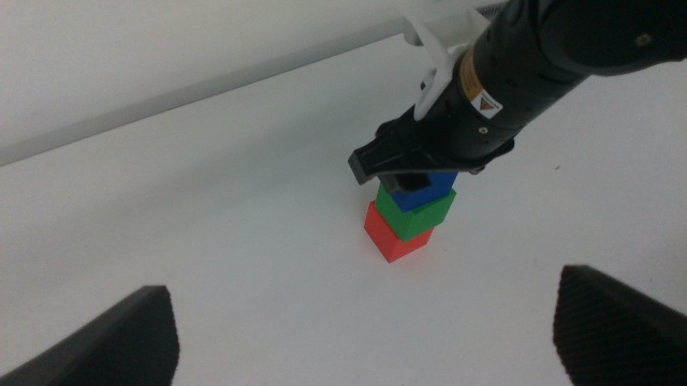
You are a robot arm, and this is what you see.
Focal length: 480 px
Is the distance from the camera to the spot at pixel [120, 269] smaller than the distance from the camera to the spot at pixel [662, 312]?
No.

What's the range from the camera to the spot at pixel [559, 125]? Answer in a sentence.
The spot at pixel [559, 125] lies at roughly 634 millimeters from the camera.

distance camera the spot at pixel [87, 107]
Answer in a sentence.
The z-distance from the camera to the spot at pixel [87, 107] is 611 millimeters.

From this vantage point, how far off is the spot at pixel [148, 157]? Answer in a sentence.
From the lens, the spot at pixel [148, 157] is about 547 millimeters away.

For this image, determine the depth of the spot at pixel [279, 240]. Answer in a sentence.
In this image, the depth of the spot at pixel [279, 240] is roughly 500 millimeters.

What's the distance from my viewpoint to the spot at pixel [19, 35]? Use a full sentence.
The distance from the camera to the spot at pixel [19, 35] comes out to 500 millimeters.

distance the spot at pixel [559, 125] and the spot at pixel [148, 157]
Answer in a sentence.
Measured in 3D, the distance from the spot at pixel [559, 125] to the spot at pixel [148, 157] is 509 millimeters.

